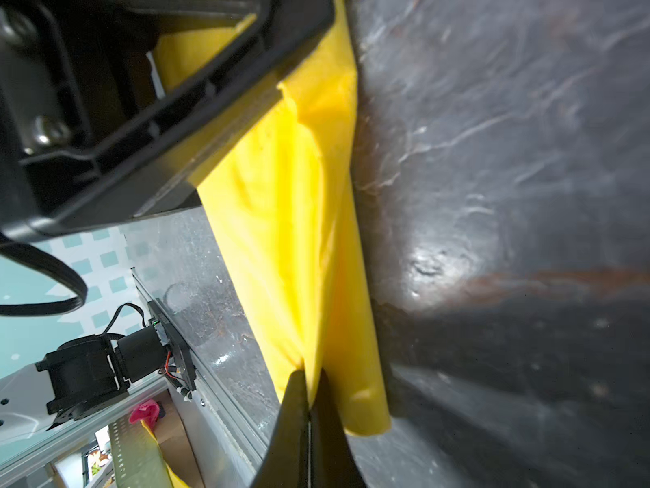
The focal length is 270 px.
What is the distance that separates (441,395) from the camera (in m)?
0.077

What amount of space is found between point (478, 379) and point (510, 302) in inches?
0.86

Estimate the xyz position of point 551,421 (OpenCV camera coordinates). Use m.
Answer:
(0.046, 0.034, 0.059)

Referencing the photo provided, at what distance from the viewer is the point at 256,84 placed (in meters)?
0.058

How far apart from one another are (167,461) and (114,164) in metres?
0.797

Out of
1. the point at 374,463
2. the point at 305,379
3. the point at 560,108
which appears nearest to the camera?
the point at 560,108

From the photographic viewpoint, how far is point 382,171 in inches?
2.71

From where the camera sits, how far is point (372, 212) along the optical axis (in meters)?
0.075

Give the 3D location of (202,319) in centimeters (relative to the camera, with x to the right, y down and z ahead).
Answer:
(-11.3, 6.4, 24.6)

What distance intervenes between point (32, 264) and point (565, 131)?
0.505 ft

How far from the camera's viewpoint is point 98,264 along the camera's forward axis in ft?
1.929

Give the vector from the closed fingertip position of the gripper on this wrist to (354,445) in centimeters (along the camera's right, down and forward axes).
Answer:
(1.8, 3.2, 2.2)

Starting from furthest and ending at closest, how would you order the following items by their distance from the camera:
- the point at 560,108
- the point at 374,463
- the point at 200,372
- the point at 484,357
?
the point at 200,372 > the point at 374,463 > the point at 484,357 > the point at 560,108

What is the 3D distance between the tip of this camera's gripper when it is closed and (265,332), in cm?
2.4

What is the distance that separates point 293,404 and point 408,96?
0.079 meters

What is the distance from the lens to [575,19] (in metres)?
0.040

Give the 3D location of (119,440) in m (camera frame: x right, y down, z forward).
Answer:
(-0.476, 0.425, 0.618)

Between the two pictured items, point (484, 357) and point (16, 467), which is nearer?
point (484, 357)

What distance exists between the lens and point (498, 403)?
0.066m

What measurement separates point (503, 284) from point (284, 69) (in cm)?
6.3

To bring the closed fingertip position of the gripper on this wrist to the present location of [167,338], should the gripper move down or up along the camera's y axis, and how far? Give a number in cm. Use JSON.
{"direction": "down", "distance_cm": 8.3}

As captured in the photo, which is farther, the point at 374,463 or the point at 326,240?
the point at 374,463

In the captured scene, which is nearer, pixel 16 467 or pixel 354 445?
pixel 354 445

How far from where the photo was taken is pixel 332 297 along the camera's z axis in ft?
0.262

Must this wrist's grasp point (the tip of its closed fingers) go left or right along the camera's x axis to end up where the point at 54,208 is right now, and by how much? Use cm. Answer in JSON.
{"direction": "left", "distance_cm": 5.4}

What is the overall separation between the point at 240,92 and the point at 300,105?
1.4 cm

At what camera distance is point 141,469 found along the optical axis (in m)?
0.567
